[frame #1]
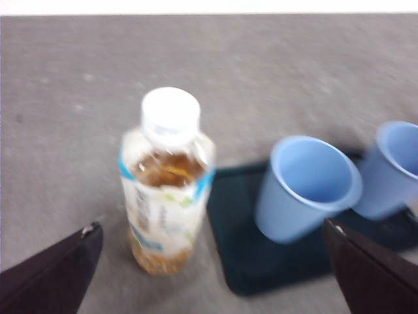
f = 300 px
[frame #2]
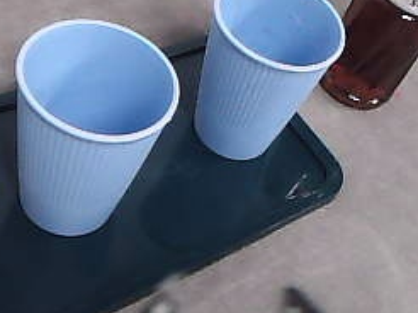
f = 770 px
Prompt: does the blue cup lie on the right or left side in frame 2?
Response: left

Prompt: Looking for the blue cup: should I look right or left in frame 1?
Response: right

